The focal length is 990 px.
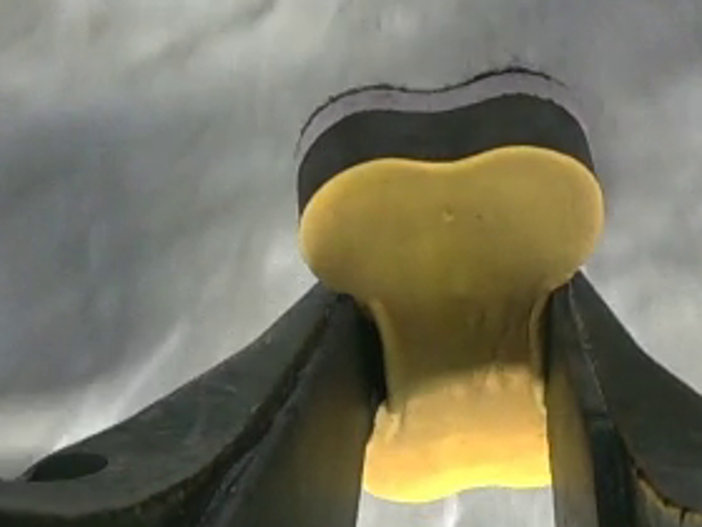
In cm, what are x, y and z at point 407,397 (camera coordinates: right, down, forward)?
(0.8, 1.9, 14.1)

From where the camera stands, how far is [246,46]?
0.165 m

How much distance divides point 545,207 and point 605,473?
0.046 metres

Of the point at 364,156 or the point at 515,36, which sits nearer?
the point at 364,156

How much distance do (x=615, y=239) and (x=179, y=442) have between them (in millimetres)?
127

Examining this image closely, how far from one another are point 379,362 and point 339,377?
0.94 inches

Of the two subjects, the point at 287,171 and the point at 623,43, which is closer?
the point at 623,43

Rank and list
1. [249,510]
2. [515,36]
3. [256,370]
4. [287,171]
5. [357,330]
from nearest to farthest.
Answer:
1. [249,510]
2. [256,370]
3. [357,330]
4. [515,36]
5. [287,171]

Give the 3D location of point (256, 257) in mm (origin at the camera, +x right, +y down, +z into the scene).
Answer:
(-18, -2, 197)

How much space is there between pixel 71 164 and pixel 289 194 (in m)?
0.039

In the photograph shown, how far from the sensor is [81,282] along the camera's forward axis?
203 millimetres

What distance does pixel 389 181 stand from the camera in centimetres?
11.5

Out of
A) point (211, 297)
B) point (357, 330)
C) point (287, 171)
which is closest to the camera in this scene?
point (357, 330)

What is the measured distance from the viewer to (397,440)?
0.148 m

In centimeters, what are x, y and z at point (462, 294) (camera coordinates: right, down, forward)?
(1.5, 0.4, 12.8)

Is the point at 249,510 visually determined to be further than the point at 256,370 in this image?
No

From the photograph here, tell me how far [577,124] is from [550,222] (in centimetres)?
1.4

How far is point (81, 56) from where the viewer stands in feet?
0.549

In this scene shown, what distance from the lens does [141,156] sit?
7.14 inches

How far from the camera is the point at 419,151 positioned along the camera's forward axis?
115 millimetres

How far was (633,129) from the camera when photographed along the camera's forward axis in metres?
0.175

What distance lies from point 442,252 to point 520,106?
0.80 inches

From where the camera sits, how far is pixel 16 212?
0.624 ft
